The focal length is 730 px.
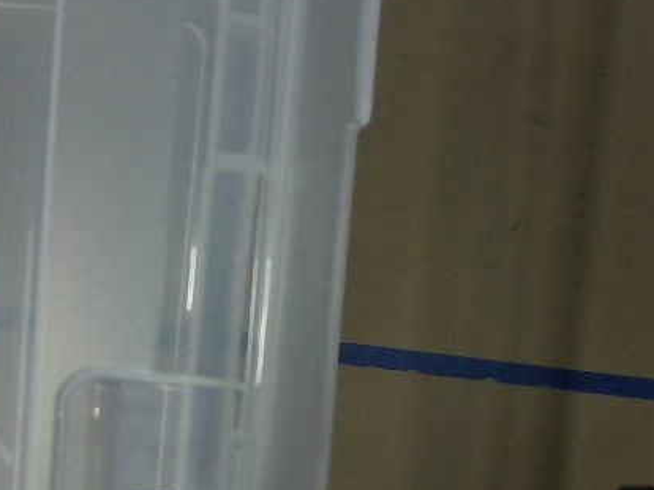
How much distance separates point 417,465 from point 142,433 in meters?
0.12

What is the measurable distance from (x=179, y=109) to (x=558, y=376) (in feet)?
0.68

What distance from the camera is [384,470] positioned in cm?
33.4

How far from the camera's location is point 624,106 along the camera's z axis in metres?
0.33

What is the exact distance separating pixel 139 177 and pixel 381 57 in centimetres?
11.7

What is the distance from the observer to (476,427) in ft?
1.10

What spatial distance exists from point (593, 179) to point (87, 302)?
0.756 feet

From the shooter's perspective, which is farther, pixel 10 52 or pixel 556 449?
pixel 556 449

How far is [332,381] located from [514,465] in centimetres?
9.2

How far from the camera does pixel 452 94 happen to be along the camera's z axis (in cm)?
32.3

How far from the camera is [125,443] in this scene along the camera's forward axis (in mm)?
329

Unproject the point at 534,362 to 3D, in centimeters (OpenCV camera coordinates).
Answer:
(9.4, 5.3, 33.3)

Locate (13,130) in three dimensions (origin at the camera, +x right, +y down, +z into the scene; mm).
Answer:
(-134, -49, 316)

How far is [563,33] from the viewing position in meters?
0.32

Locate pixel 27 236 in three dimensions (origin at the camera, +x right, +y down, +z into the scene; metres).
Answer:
(-0.130, -0.004, 0.320)

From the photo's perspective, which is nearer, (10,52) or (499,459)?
(10,52)

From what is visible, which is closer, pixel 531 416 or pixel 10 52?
pixel 10 52

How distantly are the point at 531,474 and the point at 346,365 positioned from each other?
99mm

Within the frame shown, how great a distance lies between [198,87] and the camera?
12.50 inches

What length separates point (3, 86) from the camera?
31.5 cm

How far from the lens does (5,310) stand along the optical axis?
0.32 metres
